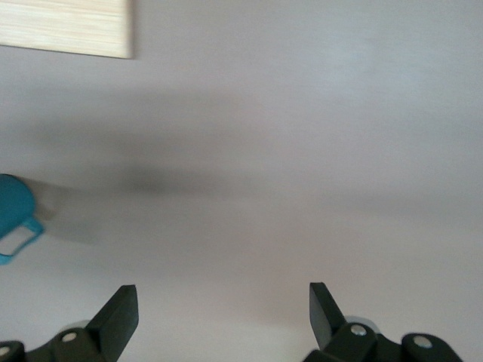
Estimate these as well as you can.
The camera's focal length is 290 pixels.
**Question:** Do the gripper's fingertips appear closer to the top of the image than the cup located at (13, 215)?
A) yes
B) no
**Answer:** B) no

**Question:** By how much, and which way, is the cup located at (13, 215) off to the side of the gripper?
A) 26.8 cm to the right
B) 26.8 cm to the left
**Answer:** B) 26.8 cm to the left

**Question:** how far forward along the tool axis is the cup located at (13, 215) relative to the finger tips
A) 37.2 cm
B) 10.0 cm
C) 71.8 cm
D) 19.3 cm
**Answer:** D) 19.3 cm

